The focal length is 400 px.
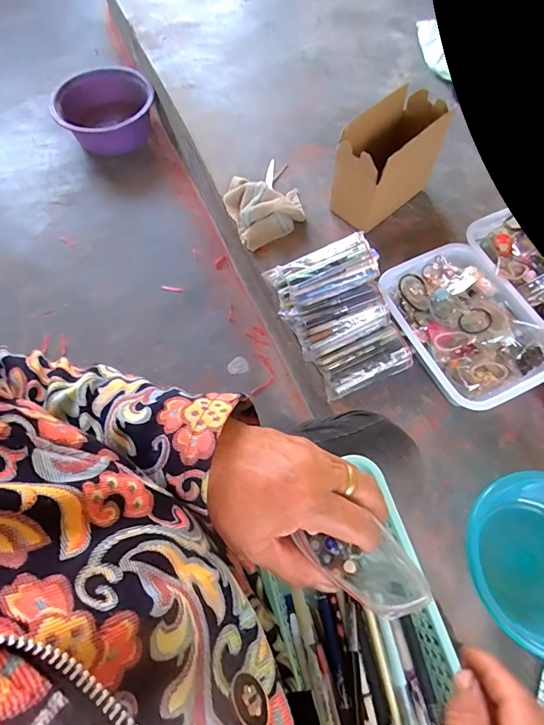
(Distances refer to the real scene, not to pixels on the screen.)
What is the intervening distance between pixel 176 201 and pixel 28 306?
48.0cm

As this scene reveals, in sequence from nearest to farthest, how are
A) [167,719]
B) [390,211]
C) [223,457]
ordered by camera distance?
[167,719] < [223,457] < [390,211]

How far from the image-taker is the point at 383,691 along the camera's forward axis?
322 mm

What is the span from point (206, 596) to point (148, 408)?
0.12 meters

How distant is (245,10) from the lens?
113.6cm

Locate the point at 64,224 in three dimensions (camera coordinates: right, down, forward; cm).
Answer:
(-56.8, -37.7, 109.1)

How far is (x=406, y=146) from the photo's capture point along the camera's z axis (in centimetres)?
69.3

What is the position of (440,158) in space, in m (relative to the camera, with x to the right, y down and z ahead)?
(0.375, -0.454, 0.888)

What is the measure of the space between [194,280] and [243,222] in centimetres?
26.2

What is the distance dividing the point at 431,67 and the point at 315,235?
604 millimetres

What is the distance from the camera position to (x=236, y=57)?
3.470 feet

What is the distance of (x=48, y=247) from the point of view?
1065 millimetres

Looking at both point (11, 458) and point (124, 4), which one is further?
point (124, 4)

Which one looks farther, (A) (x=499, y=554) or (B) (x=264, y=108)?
(B) (x=264, y=108)

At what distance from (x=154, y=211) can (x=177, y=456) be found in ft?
3.45

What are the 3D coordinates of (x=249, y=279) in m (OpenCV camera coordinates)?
(-0.056, -0.205, 0.988)

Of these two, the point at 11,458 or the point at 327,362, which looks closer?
the point at 11,458

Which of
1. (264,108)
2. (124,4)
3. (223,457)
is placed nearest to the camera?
(223,457)

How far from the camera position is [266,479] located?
0.782 feet

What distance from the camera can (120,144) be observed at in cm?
119.2

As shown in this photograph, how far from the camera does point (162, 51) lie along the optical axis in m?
1.10

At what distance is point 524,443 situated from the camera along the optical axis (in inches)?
26.71

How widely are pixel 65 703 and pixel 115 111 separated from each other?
1.56 metres
